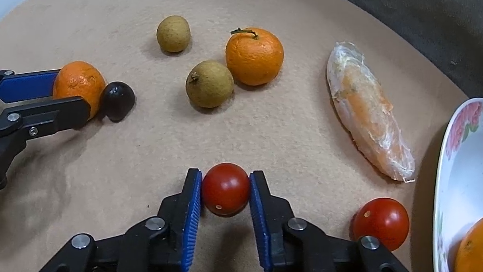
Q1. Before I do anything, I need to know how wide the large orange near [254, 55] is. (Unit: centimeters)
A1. Around 3.4 centimeters across.

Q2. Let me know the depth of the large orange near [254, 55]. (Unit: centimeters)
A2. Looks like 13.5 centimeters.

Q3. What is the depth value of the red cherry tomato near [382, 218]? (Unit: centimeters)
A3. 9.2 centimeters.

